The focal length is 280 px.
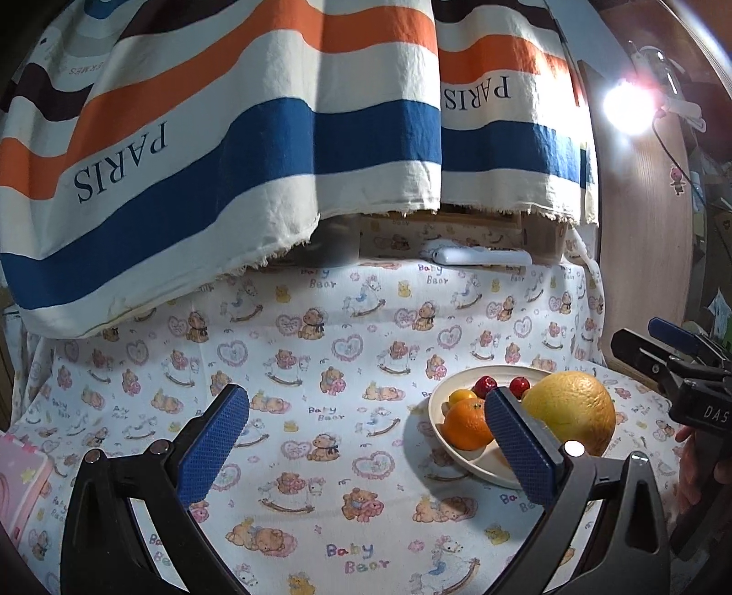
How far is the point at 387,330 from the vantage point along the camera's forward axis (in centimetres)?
32.1

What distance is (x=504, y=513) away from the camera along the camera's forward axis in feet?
0.47

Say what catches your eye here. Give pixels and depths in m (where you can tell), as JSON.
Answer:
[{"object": "big yellow grapefruit", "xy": [571, 412], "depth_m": 0.142}, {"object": "striped towel", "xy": [274, 137], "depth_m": 0.159}, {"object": "pink box", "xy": [23, 480]}, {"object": "cream plate", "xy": [494, 478], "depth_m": 0.163}]

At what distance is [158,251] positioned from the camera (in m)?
0.19

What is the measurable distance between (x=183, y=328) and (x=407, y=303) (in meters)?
0.26

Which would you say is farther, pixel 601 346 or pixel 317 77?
pixel 601 346

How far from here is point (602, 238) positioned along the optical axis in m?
0.36

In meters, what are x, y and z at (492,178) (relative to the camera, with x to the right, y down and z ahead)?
(0.159, -0.158, 0.298)

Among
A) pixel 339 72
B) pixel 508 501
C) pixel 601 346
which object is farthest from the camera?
pixel 601 346

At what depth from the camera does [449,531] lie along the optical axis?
5.47 inches

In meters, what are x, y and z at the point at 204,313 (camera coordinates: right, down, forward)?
(-0.171, 0.009, 0.265)

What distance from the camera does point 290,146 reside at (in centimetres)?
16.8

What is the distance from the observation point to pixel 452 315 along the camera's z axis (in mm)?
338

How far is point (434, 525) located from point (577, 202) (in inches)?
15.68

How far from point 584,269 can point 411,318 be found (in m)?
0.36

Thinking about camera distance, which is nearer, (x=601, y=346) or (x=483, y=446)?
(x=483, y=446)

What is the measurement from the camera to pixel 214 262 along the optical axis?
0.644 ft

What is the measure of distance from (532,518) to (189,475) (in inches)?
8.50
